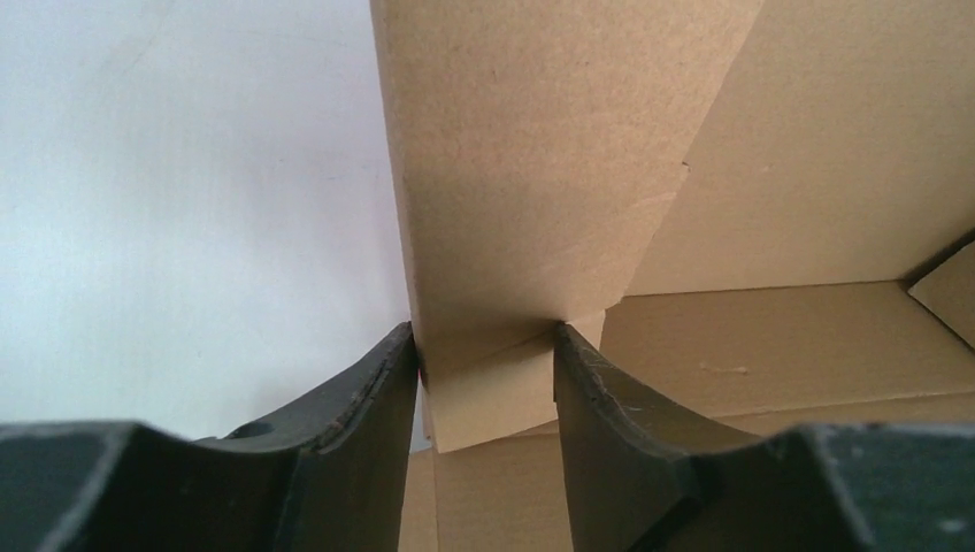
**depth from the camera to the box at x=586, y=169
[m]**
0.095

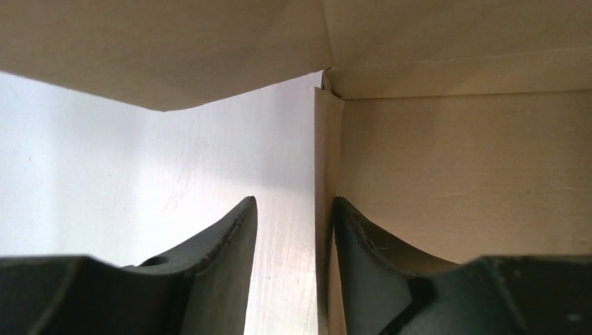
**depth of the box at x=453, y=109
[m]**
0.169

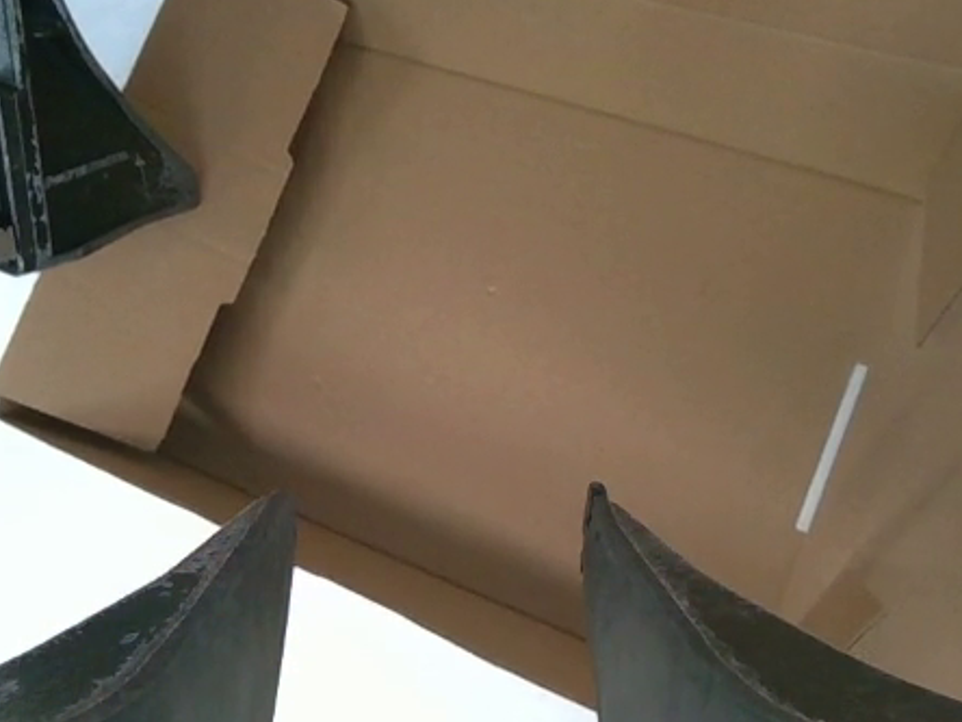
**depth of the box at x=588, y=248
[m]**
0.331

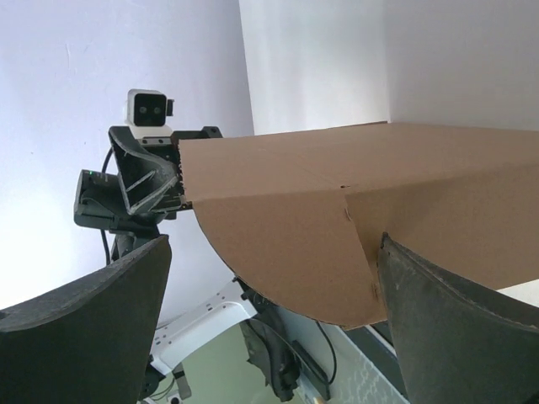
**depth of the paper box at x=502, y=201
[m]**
0.168

